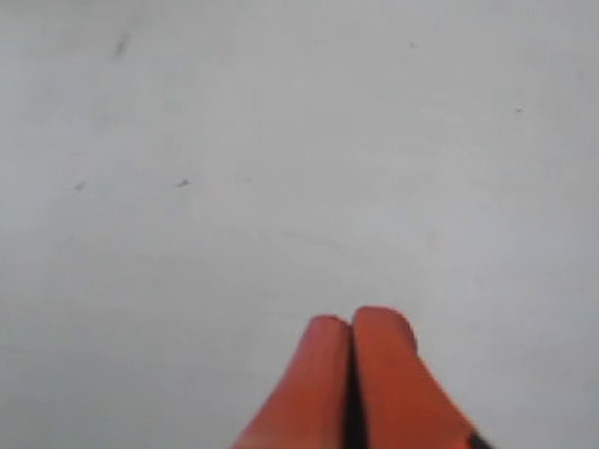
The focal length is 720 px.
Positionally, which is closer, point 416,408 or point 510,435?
point 416,408

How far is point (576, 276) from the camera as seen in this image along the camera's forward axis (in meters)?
0.270

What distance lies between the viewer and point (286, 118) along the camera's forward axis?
11.09 inches

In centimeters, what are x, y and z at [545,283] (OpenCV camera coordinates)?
(9.4, 2.3, 27.1)

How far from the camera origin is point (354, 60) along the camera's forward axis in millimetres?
281

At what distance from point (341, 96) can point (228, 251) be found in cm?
7.5

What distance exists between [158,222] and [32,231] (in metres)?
0.047

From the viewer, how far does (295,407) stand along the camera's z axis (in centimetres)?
8.8

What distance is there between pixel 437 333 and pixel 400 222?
0.044m

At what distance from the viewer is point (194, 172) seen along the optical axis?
0.283m

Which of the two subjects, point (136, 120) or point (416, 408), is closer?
point (416, 408)

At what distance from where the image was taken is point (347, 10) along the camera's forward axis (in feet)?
0.927

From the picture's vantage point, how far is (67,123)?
0.286 meters

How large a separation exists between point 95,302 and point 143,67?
9.2cm

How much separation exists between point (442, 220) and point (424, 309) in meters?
0.035

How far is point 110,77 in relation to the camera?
0.286 meters

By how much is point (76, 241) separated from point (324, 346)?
20.0 cm

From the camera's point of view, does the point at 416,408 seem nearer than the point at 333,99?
Yes

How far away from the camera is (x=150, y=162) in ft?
0.931

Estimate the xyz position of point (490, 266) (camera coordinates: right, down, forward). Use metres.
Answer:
(0.073, 0.016, 0.272)

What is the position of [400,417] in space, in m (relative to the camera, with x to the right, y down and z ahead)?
(0.012, 0.022, 0.085)
